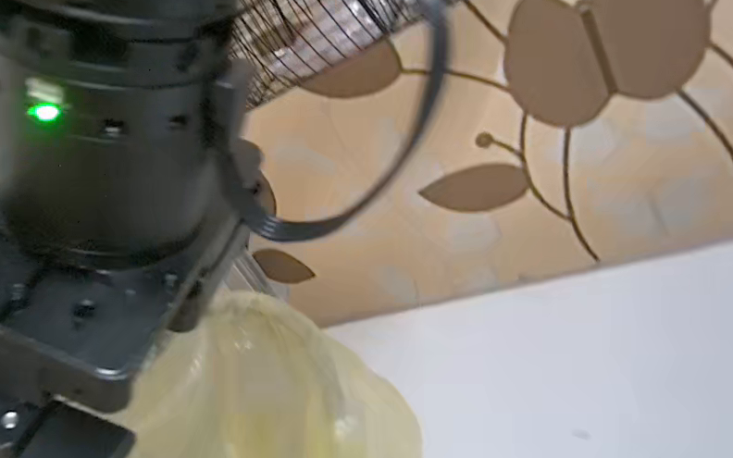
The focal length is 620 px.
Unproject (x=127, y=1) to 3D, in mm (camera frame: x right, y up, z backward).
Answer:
(-46, 40, -112)

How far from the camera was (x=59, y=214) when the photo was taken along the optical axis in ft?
0.437

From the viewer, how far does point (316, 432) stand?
0.244m

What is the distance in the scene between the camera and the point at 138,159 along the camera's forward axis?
0.428ft

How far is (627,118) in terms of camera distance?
616mm

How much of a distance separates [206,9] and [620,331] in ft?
1.713

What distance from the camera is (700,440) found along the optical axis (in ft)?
1.558

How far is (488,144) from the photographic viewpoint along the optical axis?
2.159ft

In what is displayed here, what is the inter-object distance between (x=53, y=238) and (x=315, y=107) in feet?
1.805

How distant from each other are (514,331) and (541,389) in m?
0.073

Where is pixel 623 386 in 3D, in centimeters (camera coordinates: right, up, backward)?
(19.3, -11.7, -53.1)

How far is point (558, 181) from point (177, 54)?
58.7 cm

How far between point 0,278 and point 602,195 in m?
0.616

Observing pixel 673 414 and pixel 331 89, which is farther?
pixel 331 89

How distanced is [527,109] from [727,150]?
0.546 ft

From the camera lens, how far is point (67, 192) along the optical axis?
0.130m

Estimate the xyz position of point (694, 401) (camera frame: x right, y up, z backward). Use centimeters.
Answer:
(22.8, -11.8, -49.8)

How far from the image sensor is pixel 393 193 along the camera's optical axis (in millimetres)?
720

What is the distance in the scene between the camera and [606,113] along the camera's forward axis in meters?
0.617
